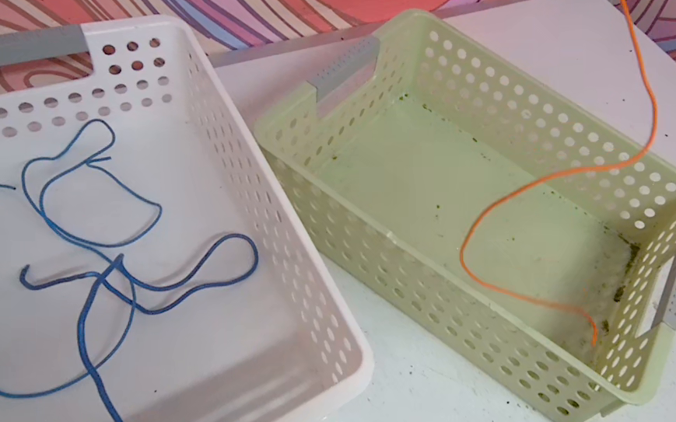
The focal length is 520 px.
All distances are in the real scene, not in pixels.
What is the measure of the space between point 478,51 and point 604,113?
20.3 cm

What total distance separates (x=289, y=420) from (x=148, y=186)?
23.0 centimetres

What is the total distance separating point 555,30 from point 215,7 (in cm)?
39.9

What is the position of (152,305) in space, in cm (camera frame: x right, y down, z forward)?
(-11.6, 5.8, 36.8)

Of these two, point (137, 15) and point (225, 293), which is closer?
point (225, 293)

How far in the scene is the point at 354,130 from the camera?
47.1 cm

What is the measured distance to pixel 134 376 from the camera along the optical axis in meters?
0.341

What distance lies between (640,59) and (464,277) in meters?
0.426

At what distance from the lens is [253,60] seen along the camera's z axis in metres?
0.554

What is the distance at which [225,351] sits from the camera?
0.353 meters

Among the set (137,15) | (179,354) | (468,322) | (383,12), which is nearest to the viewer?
(468,322)

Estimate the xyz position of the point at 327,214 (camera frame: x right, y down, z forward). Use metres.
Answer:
(-0.003, 0.002, 0.355)

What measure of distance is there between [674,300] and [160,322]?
0.335 m

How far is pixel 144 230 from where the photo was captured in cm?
39.7

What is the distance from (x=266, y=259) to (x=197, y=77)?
5.26 inches

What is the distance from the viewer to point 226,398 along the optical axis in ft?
1.103

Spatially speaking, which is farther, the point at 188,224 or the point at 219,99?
the point at 188,224

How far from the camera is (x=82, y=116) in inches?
16.95

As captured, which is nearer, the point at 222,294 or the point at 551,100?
the point at 222,294

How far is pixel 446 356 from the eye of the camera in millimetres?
363

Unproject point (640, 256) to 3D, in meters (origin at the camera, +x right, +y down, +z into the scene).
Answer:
(0.268, 0.037, 0.419)

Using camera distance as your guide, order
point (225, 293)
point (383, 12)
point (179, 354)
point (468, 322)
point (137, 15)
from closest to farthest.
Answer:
point (468, 322) < point (179, 354) < point (225, 293) < point (137, 15) < point (383, 12)

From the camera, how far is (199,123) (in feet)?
1.440
